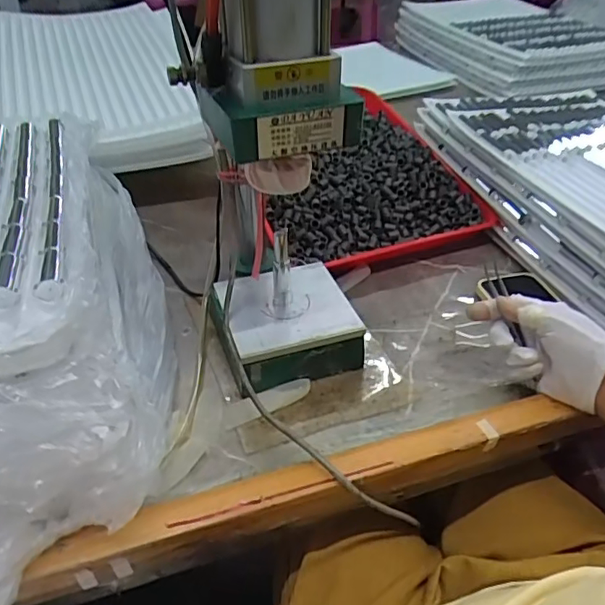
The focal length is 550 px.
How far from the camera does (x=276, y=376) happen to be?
1.661 feet

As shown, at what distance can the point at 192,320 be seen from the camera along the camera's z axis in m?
0.594

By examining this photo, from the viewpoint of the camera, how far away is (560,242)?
617 mm

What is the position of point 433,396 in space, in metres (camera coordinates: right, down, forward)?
(0.122, 0.087, 0.508)

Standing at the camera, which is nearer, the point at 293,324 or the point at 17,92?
the point at 293,324

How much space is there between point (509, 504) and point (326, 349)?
0.214 metres

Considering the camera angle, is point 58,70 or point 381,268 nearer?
point 381,268

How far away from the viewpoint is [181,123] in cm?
70.6

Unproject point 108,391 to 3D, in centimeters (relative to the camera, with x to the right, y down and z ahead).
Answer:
(-11.6, 5.3, 32.6)

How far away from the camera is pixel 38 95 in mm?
770

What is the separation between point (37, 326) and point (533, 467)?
0.442 metres

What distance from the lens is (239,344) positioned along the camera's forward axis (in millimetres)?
491

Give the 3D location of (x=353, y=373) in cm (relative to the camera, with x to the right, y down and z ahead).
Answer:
(4.9, 6.8, 52.7)

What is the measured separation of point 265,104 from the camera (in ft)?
1.235

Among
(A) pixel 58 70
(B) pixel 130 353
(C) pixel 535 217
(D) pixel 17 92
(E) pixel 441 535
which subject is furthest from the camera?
(A) pixel 58 70

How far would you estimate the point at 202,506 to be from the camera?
394 mm

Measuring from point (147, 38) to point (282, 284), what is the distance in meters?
0.625

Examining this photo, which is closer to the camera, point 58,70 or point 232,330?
point 232,330

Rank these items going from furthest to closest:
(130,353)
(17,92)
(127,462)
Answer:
(17,92)
(130,353)
(127,462)

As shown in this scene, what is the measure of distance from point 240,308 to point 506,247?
0.359 metres

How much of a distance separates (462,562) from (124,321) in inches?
13.84

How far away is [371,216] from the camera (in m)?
0.704

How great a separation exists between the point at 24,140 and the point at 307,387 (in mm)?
410
